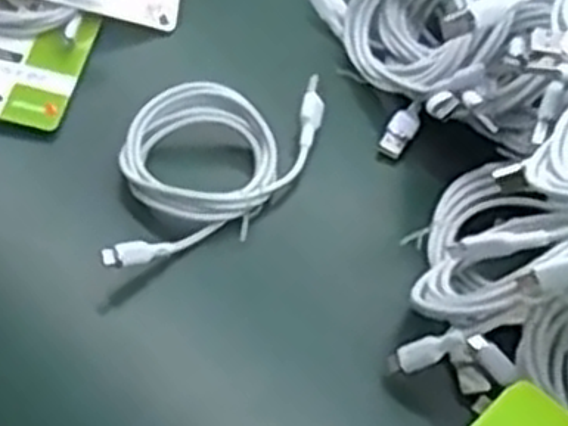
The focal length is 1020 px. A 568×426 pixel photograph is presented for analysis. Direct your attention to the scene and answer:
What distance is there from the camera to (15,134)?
1.771ft

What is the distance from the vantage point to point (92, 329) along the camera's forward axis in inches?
19.08

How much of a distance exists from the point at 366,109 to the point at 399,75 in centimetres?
2.6

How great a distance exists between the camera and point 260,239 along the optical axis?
0.518 meters

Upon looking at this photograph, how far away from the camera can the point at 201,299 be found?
498mm

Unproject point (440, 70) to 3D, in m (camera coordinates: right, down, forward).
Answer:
(0.081, -0.076, 0.558)

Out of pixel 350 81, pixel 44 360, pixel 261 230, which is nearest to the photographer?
pixel 44 360

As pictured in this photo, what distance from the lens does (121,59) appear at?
592mm

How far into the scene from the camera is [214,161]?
55.1cm

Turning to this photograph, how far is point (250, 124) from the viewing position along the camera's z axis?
1.781ft

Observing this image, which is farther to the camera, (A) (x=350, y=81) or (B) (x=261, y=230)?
(A) (x=350, y=81)

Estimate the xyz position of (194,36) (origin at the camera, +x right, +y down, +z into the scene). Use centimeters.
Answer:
(-5.4, -10.6, 60.8)

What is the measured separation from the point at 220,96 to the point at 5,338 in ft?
0.553

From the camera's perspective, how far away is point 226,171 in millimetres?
549

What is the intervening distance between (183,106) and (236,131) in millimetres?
31

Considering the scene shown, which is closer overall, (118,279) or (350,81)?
(118,279)

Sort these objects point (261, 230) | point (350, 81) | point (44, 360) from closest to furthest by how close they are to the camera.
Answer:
point (44, 360), point (261, 230), point (350, 81)

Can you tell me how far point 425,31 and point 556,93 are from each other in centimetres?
12.4

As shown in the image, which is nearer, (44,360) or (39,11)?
(44,360)

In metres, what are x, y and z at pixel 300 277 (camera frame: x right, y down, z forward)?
(0.006, 0.031, 0.512)

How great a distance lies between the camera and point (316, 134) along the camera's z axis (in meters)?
0.563

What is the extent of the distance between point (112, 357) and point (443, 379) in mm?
150

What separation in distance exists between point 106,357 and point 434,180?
19.9cm
